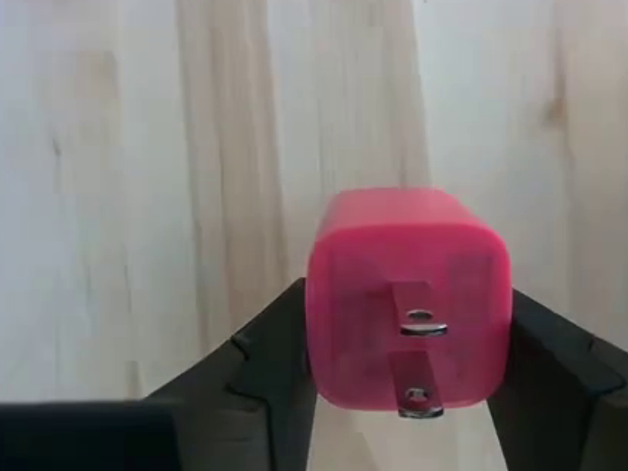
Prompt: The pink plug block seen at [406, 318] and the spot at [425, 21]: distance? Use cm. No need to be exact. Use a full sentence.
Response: The Euclidean distance from the pink plug block seen at [406, 318] to the spot at [425, 21] measures 11 cm.

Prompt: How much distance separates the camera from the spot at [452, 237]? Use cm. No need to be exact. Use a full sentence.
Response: In this image, the depth of the spot at [452, 237] is roughly 8 cm.

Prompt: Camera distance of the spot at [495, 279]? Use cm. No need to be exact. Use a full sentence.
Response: The photo places the spot at [495, 279] at a depth of 8 cm.

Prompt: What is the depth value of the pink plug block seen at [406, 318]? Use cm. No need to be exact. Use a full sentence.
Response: The pink plug block seen at [406, 318] appears at a camera distance of 8 cm.

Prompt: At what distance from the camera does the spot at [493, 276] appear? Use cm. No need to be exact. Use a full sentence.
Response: In camera coordinates, the spot at [493, 276] has a depth of 8 cm.

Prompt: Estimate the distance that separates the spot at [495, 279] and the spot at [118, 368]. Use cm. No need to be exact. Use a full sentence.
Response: Measured point to point, the spot at [495, 279] and the spot at [118, 368] are 11 cm apart.

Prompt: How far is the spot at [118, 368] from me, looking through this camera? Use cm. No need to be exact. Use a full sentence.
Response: The camera is separated from the spot at [118, 368] by 15 cm.

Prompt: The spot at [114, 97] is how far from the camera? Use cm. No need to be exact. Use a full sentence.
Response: The spot at [114, 97] has a depth from the camera of 15 cm.

